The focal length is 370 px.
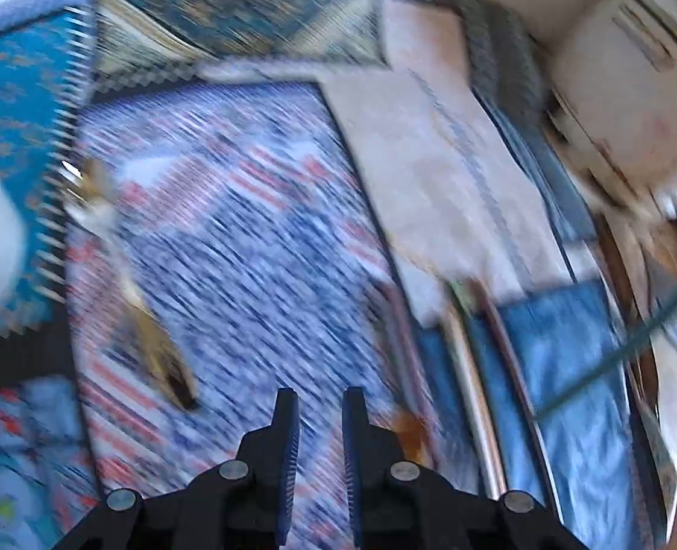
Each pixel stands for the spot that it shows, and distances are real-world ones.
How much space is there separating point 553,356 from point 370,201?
16.2cm

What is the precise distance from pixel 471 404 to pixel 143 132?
0.248 m

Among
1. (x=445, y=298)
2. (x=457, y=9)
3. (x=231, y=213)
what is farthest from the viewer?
(x=457, y=9)

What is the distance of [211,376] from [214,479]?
90 millimetres

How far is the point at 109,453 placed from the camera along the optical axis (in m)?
0.125

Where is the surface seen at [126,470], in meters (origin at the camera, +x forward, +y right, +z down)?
(0.125, -0.092, 0.083)

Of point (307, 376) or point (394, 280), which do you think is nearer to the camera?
point (307, 376)

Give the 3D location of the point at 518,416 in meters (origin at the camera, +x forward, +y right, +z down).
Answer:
(0.195, 0.111, 0.084)

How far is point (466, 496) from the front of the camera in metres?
0.068

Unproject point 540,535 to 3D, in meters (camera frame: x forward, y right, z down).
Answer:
(0.051, 0.041, 0.049)

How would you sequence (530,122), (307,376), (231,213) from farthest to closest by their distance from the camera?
1. (530,122)
2. (231,213)
3. (307,376)

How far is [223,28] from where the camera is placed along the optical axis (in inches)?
9.38

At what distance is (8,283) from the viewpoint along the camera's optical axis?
13.1 cm

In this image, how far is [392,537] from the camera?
61 millimetres

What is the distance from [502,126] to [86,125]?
1.122 ft

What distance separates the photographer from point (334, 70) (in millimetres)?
263

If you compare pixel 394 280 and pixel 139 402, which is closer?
pixel 139 402

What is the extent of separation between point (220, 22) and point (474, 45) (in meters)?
0.241

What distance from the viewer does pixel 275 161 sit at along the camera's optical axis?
0.210m

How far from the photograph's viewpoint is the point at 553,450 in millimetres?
193

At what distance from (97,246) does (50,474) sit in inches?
4.51

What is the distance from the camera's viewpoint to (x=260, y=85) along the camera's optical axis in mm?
233

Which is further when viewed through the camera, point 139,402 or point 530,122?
point 530,122
